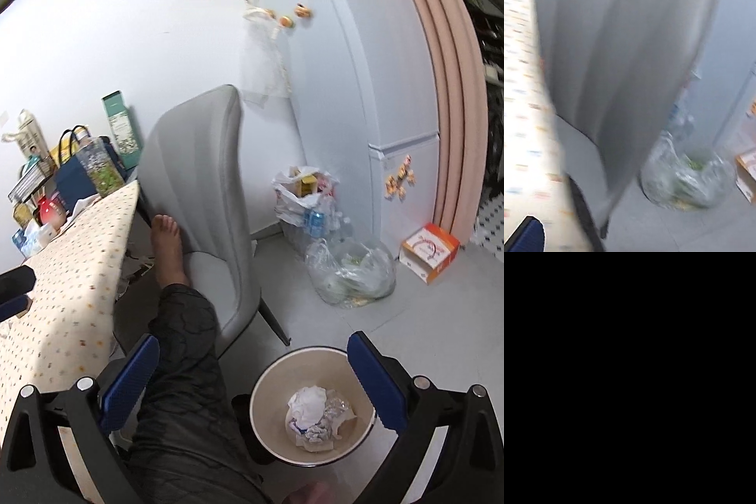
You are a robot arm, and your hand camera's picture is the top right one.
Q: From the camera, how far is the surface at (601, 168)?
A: 603 millimeters
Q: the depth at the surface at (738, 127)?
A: 1020 millimeters
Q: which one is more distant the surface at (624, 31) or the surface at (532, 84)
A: the surface at (624, 31)
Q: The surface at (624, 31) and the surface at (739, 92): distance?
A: 601 millimeters
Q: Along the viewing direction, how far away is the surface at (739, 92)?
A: 963 millimeters
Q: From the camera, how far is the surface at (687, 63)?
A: 407 millimeters
